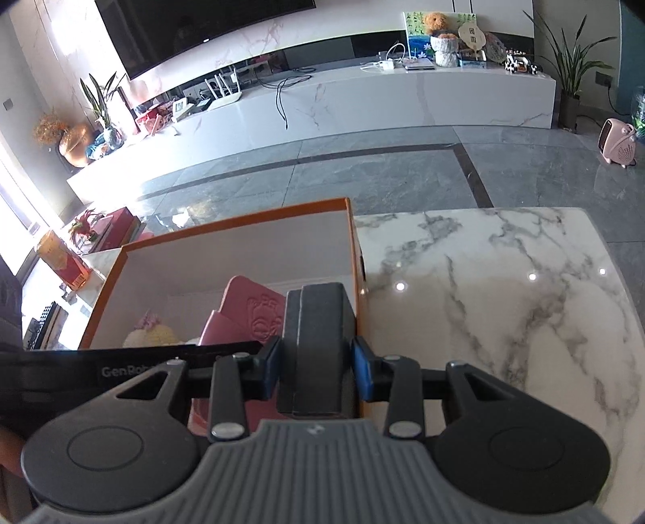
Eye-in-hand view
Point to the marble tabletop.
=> (x=503, y=290)
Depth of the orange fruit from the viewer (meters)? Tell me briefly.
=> This photo doesn't show any orange fruit.
